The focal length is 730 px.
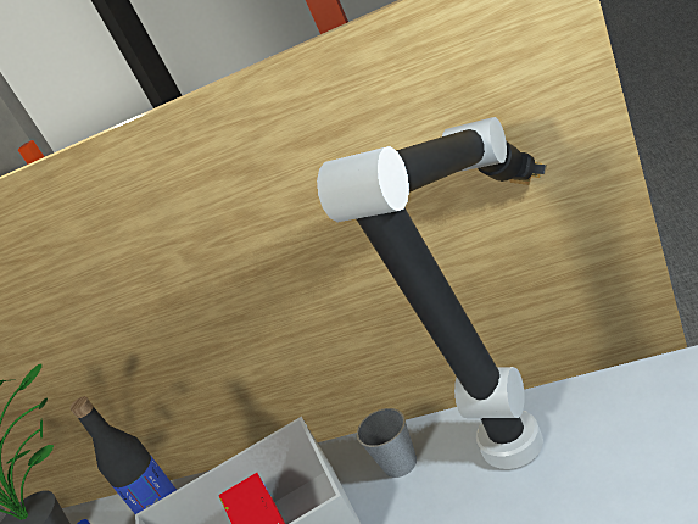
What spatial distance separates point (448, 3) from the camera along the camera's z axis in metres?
1.195

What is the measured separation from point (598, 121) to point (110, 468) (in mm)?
1000

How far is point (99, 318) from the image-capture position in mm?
1584

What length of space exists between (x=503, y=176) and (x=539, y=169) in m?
0.072

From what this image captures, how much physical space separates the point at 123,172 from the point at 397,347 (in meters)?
0.674

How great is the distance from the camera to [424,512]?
1052mm

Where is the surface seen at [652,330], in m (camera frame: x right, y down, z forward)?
(0.615, 0.140, 1.503)

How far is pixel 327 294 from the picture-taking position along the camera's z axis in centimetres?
151.0

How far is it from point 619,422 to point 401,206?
506 millimetres

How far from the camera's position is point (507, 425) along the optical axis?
3.397ft

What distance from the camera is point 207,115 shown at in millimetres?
1321

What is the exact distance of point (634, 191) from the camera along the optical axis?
134.8 centimetres

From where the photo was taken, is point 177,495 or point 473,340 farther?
point 177,495

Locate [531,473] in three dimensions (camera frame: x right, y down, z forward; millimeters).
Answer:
(257, 298, 1034)

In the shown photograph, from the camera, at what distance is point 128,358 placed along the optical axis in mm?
1639
